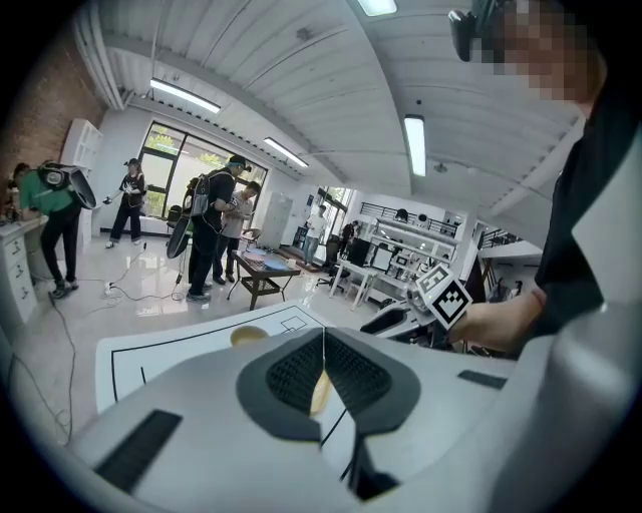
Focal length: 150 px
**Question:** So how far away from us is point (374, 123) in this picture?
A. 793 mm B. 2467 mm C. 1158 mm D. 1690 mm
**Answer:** D

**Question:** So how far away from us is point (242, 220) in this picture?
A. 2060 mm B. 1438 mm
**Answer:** A

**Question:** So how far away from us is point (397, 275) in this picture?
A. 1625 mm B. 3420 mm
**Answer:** B

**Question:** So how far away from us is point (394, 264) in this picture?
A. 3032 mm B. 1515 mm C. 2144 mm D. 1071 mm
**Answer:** A

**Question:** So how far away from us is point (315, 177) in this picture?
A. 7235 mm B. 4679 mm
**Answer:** B

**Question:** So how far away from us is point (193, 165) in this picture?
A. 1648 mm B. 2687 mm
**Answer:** B

